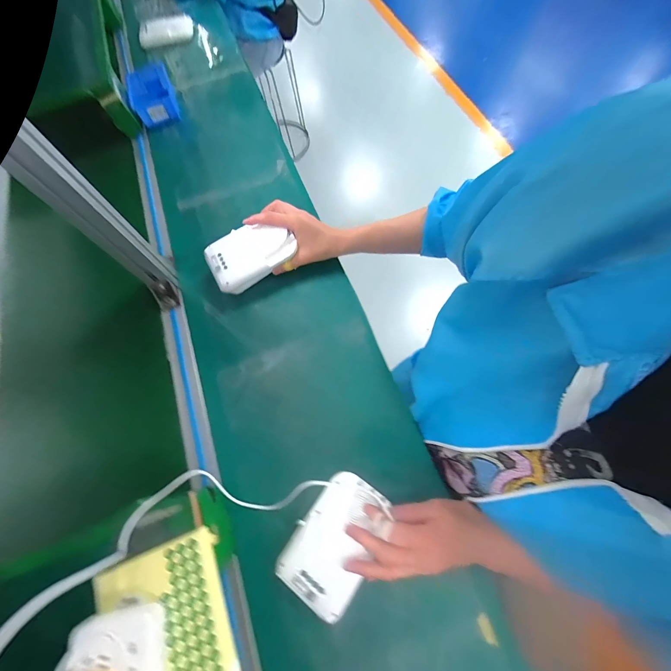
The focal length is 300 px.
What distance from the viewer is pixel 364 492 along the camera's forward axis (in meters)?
0.402

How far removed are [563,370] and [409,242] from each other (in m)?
0.370

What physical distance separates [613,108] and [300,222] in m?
0.390

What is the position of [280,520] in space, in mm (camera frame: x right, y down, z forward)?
(-77, 262, 424)

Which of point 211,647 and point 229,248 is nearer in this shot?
point 211,647

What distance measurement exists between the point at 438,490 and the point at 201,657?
314 mm

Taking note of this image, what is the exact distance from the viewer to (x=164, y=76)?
0.709 m

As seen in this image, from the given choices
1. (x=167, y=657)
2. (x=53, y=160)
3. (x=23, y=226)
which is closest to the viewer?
(x=167, y=657)

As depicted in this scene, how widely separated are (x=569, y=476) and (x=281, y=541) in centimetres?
36.2

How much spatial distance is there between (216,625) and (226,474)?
0.546 feet

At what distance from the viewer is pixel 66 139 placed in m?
0.638

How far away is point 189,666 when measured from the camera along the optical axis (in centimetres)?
28.5

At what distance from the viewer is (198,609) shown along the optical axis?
0.985 ft

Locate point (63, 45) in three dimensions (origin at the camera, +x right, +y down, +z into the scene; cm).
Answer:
(-71.3, -76.1, 78.4)

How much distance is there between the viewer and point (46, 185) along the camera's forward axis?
1.112ft

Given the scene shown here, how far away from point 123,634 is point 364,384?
14.34 inches

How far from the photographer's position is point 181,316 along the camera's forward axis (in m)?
0.539

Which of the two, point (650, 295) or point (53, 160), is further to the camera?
point (53, 160)

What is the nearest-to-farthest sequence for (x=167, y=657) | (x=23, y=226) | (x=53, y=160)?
1. (x=167, y=657)
2. (x=53, y=160)
3. (x=23, y=226)

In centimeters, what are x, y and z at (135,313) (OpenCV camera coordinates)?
(-49.2, -5.4, 73.5)

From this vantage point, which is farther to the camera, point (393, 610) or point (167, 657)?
point (393, 610)

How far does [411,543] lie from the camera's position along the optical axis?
0.341m

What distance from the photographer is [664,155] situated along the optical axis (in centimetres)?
16.8
